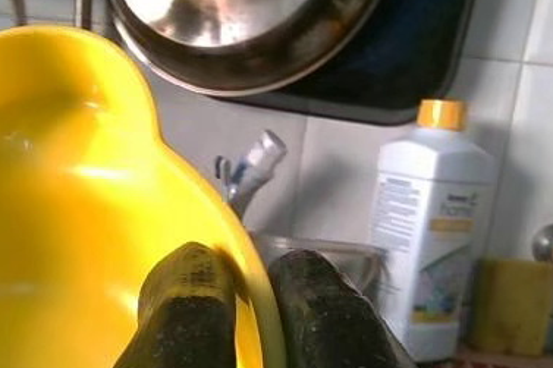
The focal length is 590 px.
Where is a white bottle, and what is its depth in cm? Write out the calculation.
Pixel: (434, 175)
Opposite edges: (373, 216), (472, 238)
Apparent size = √((472 − 373)² + (238 − 216)²) = 101 px
Real size ≈ 8.2 cm
Depth = focal length × real size ÷ apparent size = 590 × 8.2 ÷ 101 = 47.9 cm
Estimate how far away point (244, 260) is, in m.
0.09
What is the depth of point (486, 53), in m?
0.54
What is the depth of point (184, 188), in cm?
11.2
